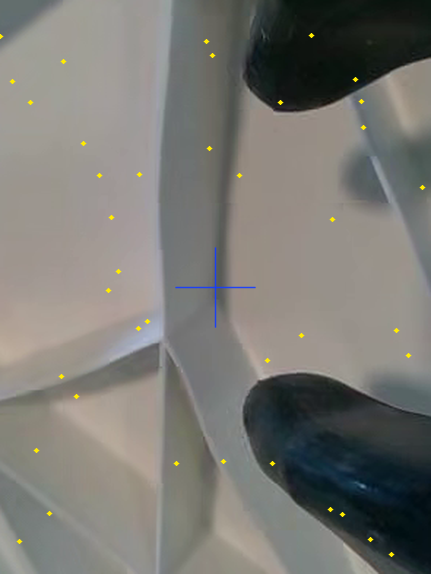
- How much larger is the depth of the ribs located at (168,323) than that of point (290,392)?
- 0.067 meters
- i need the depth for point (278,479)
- 0.083 meters
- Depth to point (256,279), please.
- 0.163 meters
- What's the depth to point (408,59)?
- 0.087 meters
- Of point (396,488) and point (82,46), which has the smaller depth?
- point (396,488)
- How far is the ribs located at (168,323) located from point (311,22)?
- 0.098 meters
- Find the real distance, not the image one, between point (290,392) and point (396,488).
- 0.032 meters
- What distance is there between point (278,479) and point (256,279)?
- 0.085 meters
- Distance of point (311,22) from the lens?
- 0.074 meters
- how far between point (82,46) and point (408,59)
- 0.104 meters
